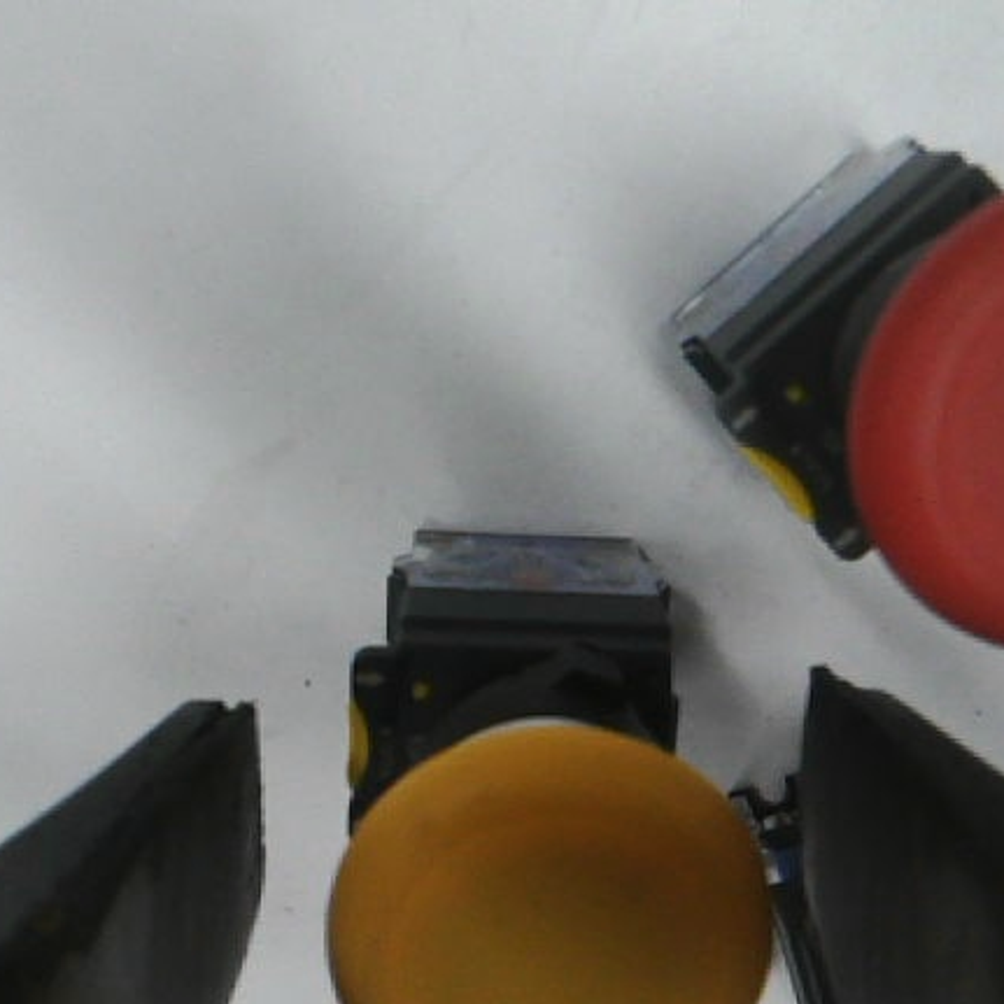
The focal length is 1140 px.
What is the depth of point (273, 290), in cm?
15.5
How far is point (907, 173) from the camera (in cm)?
12.6
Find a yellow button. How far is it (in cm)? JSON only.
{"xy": [550, 902], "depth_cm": 9.6}
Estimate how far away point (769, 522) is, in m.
0.17
